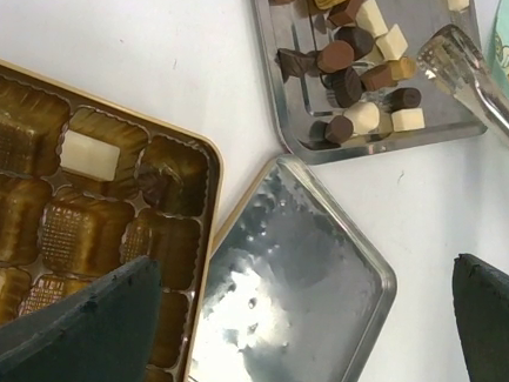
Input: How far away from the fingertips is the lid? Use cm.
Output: 26.5
